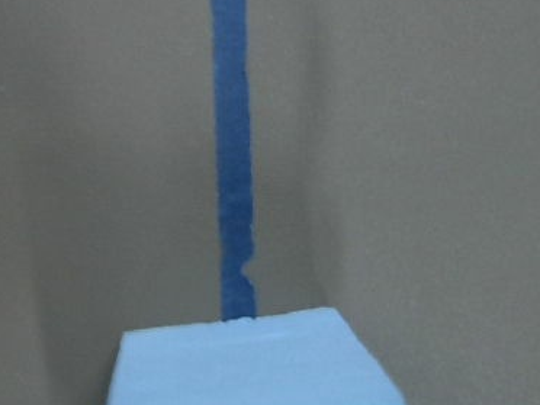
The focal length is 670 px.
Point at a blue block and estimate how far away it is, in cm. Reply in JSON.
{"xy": [285, 389], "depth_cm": 14.2}
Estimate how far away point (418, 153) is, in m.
0.19
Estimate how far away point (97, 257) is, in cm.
19.0
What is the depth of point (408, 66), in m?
0.19
